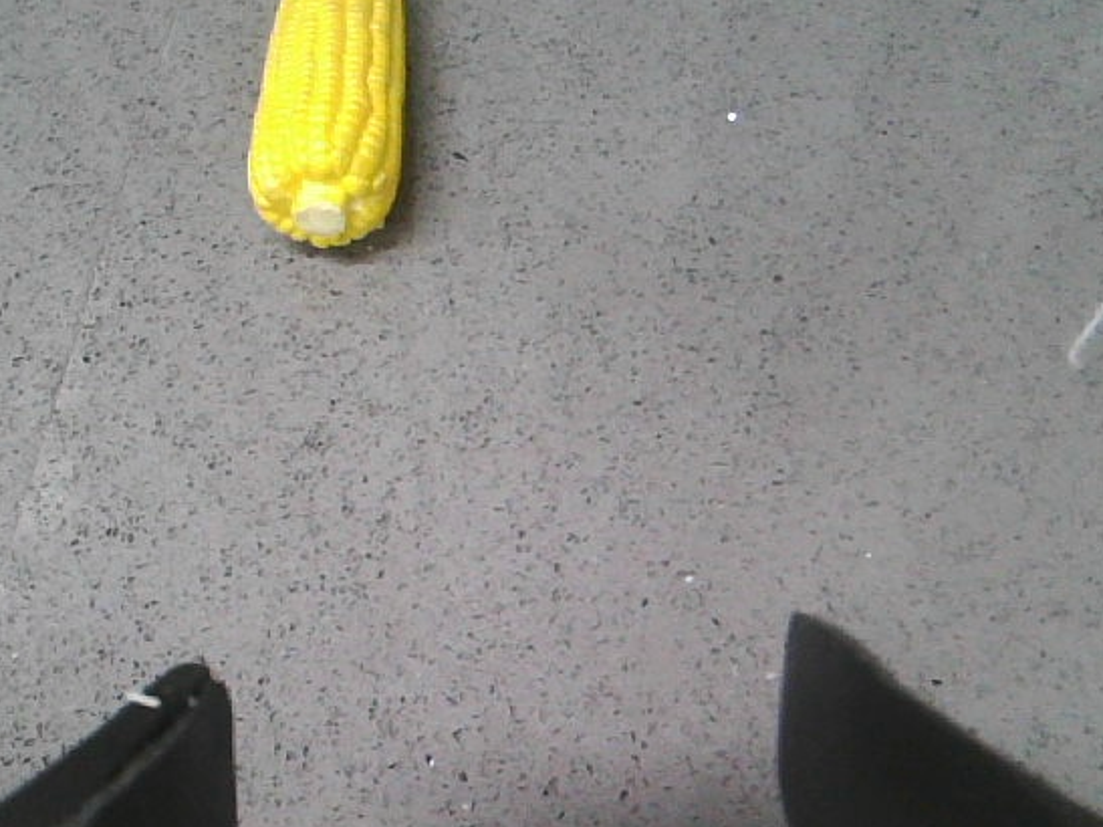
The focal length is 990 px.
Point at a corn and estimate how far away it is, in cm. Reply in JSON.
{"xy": [331, 101], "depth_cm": 32.4}
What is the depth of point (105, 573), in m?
0.29
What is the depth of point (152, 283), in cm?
34.2
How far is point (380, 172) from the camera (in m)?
0.32
